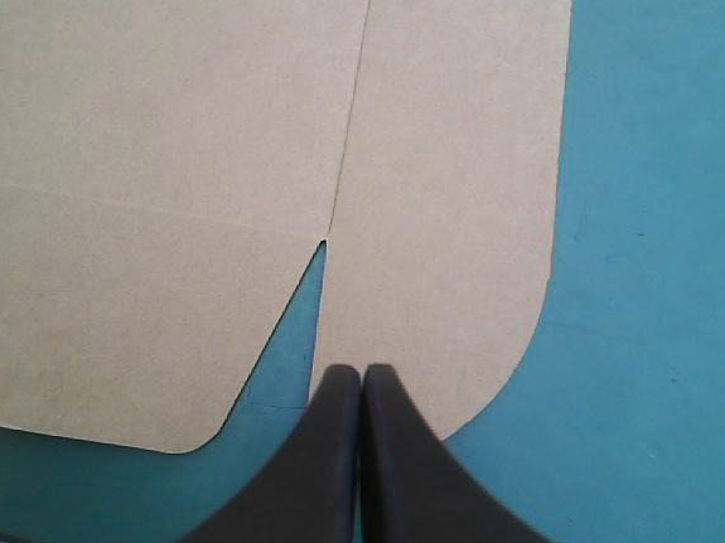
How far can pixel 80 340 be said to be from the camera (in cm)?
25.9

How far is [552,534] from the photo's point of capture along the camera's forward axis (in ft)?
0.822

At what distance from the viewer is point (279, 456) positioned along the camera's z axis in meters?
0.086

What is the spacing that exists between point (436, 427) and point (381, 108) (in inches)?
5.67

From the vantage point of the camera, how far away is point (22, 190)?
0.896 ft

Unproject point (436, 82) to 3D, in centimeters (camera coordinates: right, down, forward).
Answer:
(3.5, -8.9, 29.1)

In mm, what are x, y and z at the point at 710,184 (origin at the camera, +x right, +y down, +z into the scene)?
(157, -39, 285)

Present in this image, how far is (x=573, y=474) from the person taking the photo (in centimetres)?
25.5

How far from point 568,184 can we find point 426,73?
0.273ft

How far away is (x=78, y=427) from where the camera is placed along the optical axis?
0.251 meters

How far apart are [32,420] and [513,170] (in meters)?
0.228

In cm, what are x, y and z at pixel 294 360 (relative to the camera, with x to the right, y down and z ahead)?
(-2.8, 3.7, 26.1)

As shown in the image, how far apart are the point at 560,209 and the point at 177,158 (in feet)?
0.570

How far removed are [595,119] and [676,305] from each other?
91 millimetres

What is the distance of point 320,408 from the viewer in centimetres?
10.0

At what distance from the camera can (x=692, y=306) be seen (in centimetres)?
27.2

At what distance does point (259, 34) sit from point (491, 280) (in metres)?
0.159

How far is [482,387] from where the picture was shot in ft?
0.856
